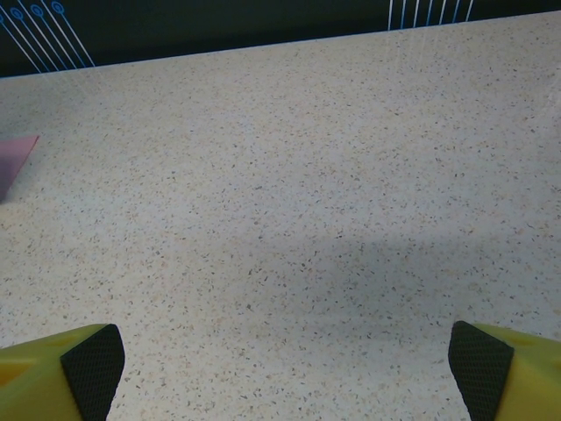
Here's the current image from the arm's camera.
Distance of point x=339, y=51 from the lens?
48.4 cm.
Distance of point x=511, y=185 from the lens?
31.6 cm.
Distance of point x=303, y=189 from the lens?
35.1 cm.
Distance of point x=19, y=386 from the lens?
6.1 cm.
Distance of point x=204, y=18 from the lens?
52.7 cm.
